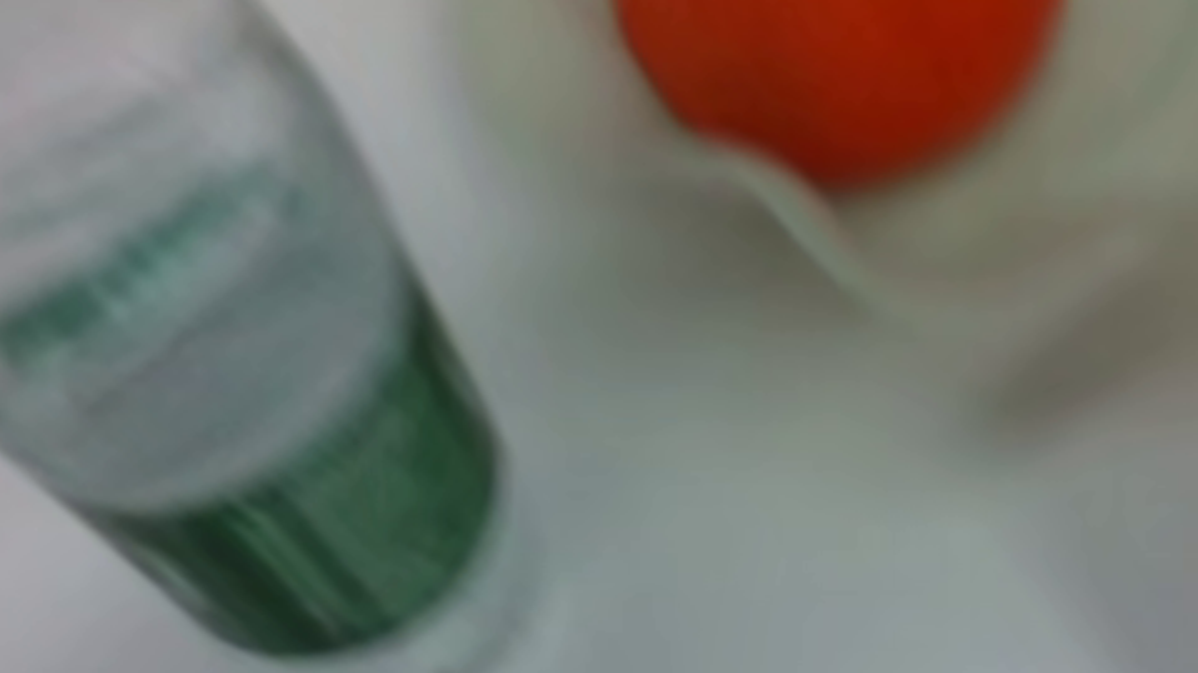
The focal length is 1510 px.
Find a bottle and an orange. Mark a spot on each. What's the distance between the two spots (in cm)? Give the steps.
Bottle: pixel (231, 364), depth ≈ 17.5 cm
Orange: pixel (841, 13), depth ≈ 25.7 cm
Offset in the image plane ≈ 10.2 cm
Depth offset = 25.7 - 17.5 = 8.2 cm
Straight-line distance = √(offset in the image plane² + depth offset²) = √(10.2² + 8.2²) = 13.1 cm
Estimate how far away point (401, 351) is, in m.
0.197
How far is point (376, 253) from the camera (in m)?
0.188
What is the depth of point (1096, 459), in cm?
26.5
